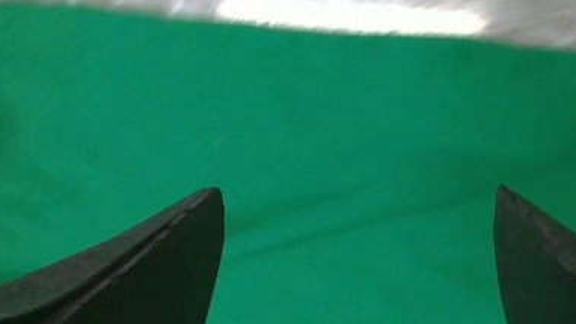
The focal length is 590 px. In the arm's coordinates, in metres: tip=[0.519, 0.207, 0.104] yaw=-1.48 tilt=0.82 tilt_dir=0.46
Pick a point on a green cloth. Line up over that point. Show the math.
Green cloth: pixel (44, 125)
Going straight down, the gripper lands at: (444, 153)
Gap right in the picture ≈ -0.204 m
Gap up in the picture ≈ 0.002 m
Picture right, in the arm's axes = (cos(yaw), sin(yaw)) = (cos(-1.48), sin(-1.48)) = (0.091, -0.996)
Picture up, in the arm's axes = (-sin(yaw), cos(yaw)) = (0.996, 0.091)
Move = gap right · picture right + gap up · picture up = -0.204 · (0.091, -0.996) + 0.002 · (0.996, 0.091) = (-0.017, 0.203) m
Target = tip + move = (0.519, 0.207) + (-0.017, 0.203) = (0.502, 0.410) m
Length of the move = √((-0.017)² + 0.203²) = 0.204 m
Lined up before moving (within 0.02 m)? 0.204 ≥ 0.02, so no
